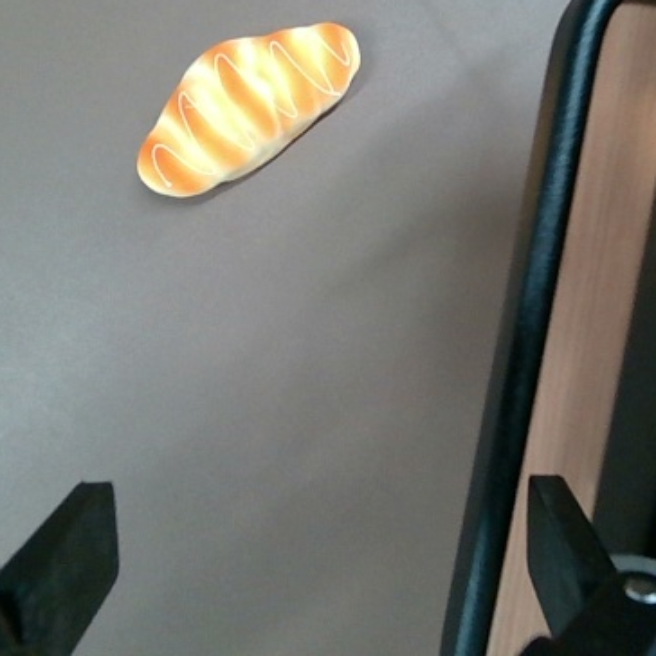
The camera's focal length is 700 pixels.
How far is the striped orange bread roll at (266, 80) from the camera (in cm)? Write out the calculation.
Actual size ≈ 12.7 cm
Edges: (148, 184), (331, 24)
Size in the image = √((331 - 148)² + (184 - 24)²) = 243 px
Depth = focal length × actual size / size in the image = 700 × 12.7 / 243 = 36.6 cm
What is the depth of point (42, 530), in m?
0.12
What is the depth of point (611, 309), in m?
0.18
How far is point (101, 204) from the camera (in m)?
0.39
